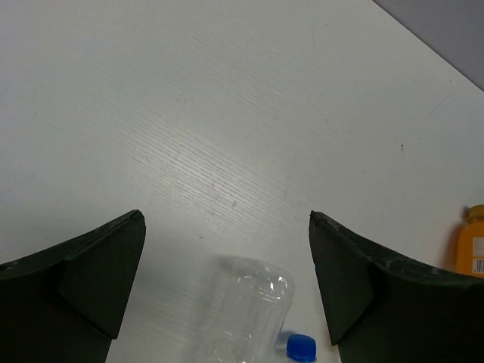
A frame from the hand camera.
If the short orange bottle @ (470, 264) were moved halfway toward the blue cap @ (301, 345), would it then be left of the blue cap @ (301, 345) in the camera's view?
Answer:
no
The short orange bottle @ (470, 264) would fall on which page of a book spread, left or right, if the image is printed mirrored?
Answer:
left
